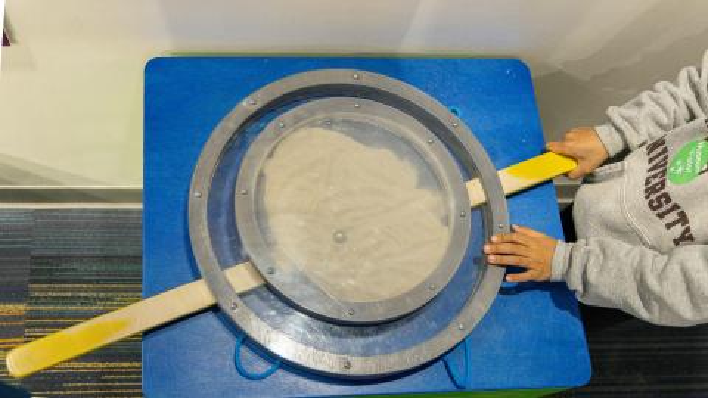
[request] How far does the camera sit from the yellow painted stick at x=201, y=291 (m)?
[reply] 1.781 m
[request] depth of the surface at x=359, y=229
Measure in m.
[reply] 1.860 m
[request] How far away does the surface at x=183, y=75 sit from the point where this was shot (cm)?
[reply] 197.2 cm
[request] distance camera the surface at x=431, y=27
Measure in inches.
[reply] 82.1 in
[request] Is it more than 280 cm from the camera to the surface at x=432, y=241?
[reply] no
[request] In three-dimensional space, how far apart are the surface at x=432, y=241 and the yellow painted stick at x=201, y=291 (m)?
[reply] 0.445 m
